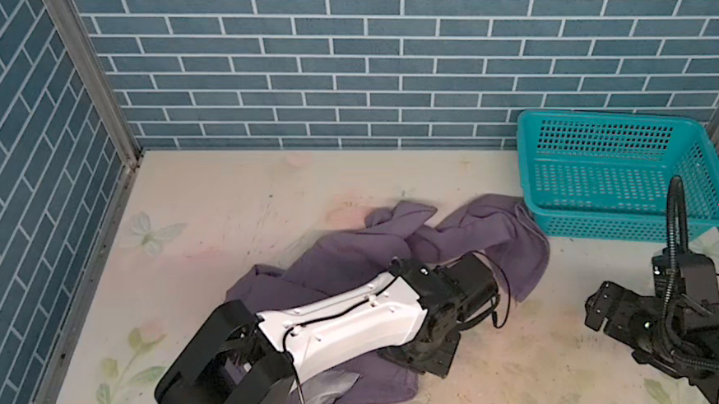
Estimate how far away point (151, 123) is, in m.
1.216
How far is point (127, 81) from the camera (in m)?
1.132
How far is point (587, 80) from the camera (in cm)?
113.8
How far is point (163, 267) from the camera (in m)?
1.068
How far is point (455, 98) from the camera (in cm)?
116.4
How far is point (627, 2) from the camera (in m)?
1.017
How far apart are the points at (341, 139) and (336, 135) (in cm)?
2.3
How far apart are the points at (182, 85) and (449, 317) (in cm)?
75.0
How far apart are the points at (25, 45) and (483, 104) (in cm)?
78.2
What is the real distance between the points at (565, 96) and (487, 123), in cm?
15.8
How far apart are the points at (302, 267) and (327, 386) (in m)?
0.193
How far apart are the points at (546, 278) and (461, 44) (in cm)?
43.7
